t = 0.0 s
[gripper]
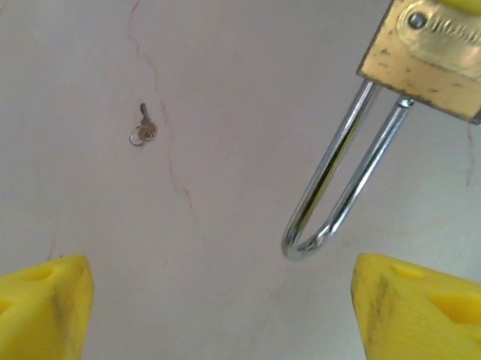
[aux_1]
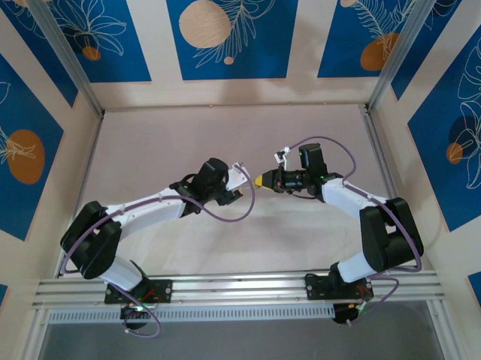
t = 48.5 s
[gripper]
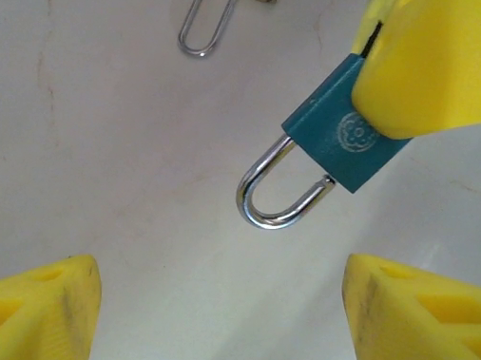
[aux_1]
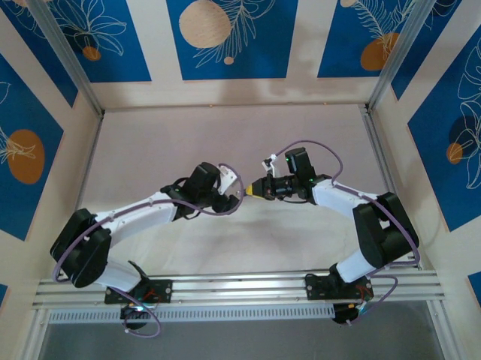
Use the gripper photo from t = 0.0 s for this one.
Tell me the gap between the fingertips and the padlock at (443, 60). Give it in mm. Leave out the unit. 69
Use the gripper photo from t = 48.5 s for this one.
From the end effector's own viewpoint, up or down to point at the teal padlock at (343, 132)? up
